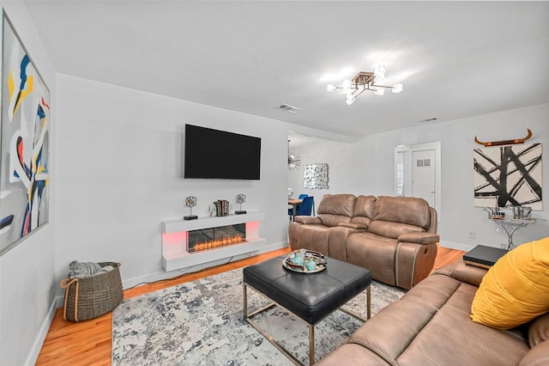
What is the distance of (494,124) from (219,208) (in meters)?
4.71

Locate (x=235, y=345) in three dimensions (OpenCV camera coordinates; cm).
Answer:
(-30, 124, 179)

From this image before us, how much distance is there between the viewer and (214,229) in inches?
136

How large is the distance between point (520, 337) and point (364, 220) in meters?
2.49

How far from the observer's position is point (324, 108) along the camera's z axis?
3604 mm

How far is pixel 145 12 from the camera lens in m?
1.57

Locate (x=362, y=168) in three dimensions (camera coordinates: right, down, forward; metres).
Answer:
(2.20, -0.35, 5.89)

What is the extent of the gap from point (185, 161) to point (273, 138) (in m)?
1.68

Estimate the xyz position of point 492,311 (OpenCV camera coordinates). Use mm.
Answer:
(1104, 648, 1188)

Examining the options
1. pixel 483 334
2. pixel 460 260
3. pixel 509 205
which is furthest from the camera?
pixel 509 205

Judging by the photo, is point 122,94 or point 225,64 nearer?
point 225,64

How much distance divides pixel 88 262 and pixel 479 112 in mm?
5879

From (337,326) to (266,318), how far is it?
0.63 meters

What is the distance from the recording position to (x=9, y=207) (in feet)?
4.09

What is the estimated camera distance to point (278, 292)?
1.75 m

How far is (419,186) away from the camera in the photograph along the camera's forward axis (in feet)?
17.8

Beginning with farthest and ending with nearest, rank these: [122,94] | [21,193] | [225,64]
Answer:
[122,94] > [225,64] > [21,193]

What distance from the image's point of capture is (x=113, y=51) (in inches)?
79.8

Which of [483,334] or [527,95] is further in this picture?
[527,95]

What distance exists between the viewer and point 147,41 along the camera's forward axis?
189 cm

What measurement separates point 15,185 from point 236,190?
2.60 metres

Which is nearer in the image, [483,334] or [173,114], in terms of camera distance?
[483,334]

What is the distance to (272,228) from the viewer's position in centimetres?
428
